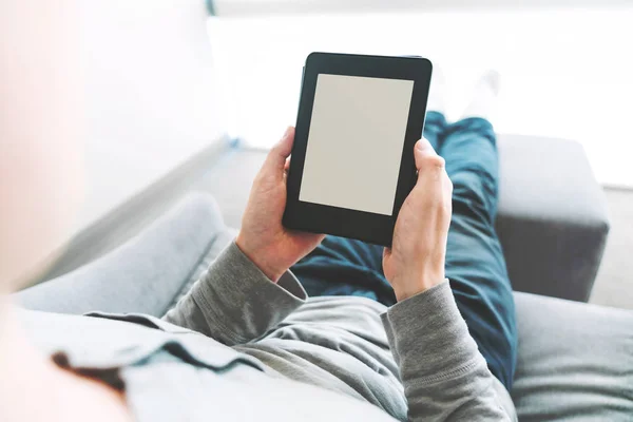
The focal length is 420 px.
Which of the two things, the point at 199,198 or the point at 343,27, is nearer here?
the point at 199,198

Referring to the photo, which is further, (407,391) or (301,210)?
(301,210)

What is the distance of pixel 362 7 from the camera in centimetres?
181

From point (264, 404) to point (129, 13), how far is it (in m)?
1.72

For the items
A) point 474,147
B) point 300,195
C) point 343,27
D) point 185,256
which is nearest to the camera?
point 300,195

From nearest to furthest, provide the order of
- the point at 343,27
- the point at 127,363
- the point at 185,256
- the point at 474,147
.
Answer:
the point at 127,363 < the point at 185,256 < the point at 474,147 < the point at 343,27

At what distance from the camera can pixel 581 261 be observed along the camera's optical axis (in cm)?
96

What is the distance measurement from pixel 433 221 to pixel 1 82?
45 centimetres

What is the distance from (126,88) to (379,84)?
1.43m

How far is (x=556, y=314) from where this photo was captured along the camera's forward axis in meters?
0.73

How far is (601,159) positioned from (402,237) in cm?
169

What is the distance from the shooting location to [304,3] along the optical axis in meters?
1.86

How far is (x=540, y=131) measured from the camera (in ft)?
6.04

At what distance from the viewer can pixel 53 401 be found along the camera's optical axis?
28cm

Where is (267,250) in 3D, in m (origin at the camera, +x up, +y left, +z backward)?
(-0.06, 0.07, -0.60)

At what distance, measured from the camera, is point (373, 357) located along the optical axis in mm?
606

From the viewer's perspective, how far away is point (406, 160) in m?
0.54

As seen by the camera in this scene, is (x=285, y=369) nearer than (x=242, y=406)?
No

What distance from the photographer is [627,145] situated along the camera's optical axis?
1.71 m

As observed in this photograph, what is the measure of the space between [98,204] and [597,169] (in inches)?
82.0

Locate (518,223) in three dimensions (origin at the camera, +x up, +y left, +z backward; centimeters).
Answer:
(-3, -47, -97)

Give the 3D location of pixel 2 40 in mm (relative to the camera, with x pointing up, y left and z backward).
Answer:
(367, 677, -899)

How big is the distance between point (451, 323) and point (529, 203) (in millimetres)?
634
